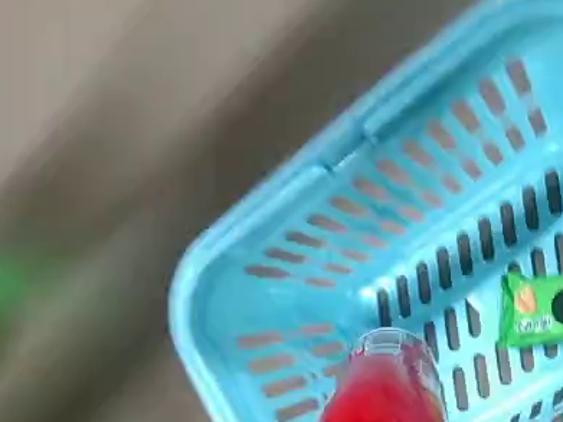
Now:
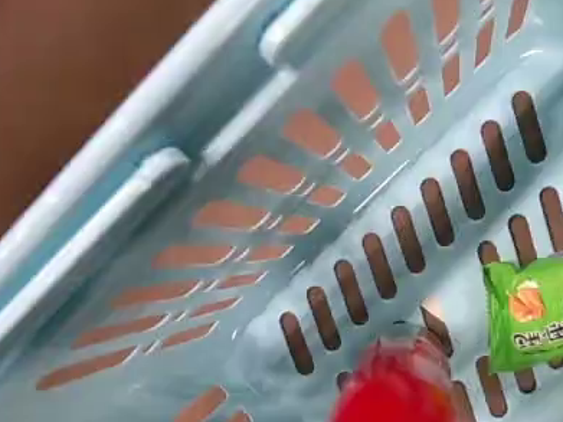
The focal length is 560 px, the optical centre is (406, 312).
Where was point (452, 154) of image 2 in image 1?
[501, 203]
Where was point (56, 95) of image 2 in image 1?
[283, 143]
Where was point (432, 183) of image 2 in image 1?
[486, 220]
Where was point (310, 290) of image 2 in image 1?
[399, 277]
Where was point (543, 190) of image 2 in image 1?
[557, 235]
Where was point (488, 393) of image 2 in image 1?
[500, 365]
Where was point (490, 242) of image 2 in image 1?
[517, 264]
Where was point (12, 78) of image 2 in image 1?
[263, 131]
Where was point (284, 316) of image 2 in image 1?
[380, 290]
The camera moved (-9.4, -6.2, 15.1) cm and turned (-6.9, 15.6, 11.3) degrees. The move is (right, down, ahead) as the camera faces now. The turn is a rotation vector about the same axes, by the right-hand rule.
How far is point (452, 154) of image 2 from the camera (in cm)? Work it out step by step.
In image 1: (501, 203)
Lens distortion: small
Corrected for the turn = (501, 203) rotated by (6.9, -15.6, -11.3) degrees = (318, 130)
Shift in x = 318 - 452 = -134 px
Pixels from centre = 318 - 406 = -88 px
Depth = (focal length * move right - pixels from centre * move ahead) / shift = (560 * (-9.4) - (-88) * 15.1) / (-134) = (-5264 - (-1328.8)) / (-134) = -3935.2 / (-134) = 29.4 cm
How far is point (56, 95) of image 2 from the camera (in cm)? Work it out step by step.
In image 1: (283, 143)
Lens distortion: small
Corrected for the turn = (283, 143) rotated by (6.9, -15.6, -11.3) degrees = (54, 90)
Shift in y = 90 - 95 = -5 px, too small to triangulate
Depth ~ 30.6 cm
